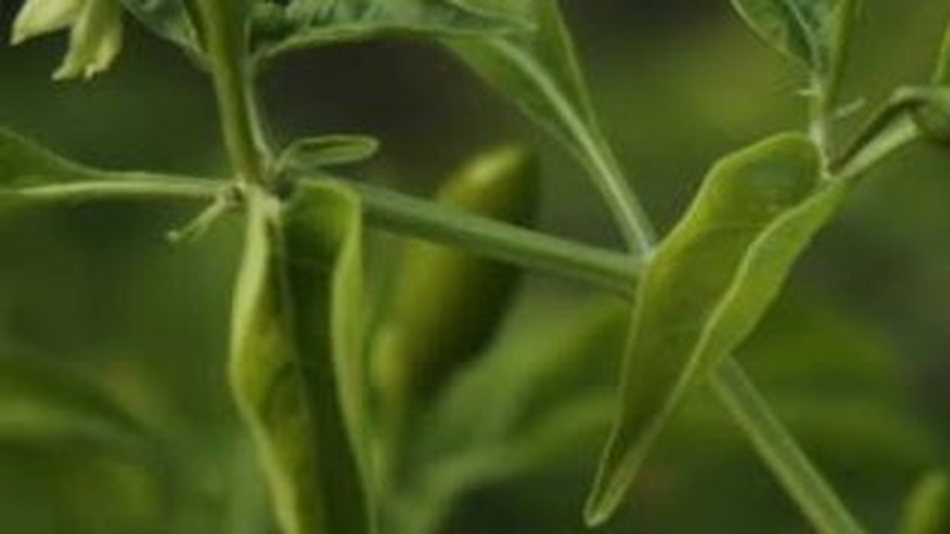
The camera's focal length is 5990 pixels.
Whats the length of the green chili pepper at <450, 288>
In centimetres, please. 2.7 cm.
Would you mind estimating how wide the green chili pepper at <450, 288> is, in centimetres? 1.0 cm.
